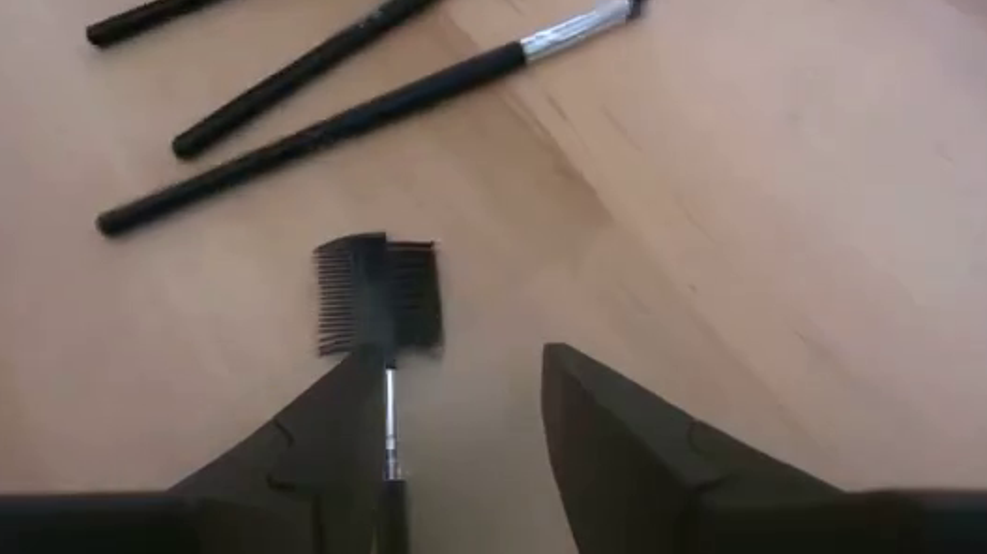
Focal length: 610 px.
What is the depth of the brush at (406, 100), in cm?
14.7
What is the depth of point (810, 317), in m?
0.12
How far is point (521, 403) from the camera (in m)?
0.12
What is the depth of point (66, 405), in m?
0.12
